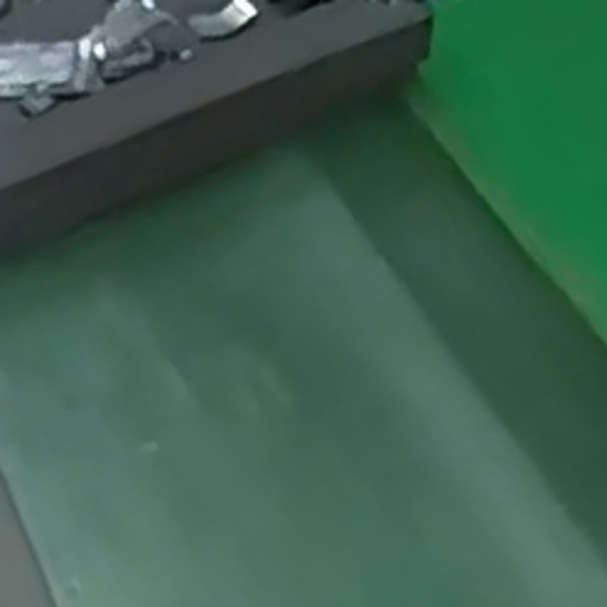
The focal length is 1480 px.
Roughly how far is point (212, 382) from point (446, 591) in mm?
81

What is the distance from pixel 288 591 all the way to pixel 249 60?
0.16m

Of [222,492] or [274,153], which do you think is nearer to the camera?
[222,492]

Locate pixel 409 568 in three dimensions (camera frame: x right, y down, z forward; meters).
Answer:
(0.025, 0.064, 0.376)

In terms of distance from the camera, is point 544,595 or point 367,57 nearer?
point 544,595

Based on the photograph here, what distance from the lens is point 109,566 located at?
0.36m

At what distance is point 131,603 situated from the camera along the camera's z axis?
35.8 centimetres

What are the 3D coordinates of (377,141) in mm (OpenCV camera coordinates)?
(22, -49, 450)

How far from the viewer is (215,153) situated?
1.458 ft

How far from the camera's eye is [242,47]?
0.45 meters

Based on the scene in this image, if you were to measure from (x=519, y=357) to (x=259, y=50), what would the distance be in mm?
119

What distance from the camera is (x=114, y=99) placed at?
0.42 meters

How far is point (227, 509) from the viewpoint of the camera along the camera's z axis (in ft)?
1.25

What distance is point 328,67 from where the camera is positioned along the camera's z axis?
1.460ft

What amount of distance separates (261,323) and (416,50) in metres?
0.11

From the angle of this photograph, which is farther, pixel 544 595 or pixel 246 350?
pixel 246 350

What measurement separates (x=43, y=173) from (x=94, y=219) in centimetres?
3.4

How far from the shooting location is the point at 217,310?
1.371ft

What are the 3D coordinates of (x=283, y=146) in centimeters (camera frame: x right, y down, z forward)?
(-0.6, -4.8, 45.3)

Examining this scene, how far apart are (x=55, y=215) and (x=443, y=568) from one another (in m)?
0.14

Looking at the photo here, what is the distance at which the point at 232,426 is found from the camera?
1.300ft
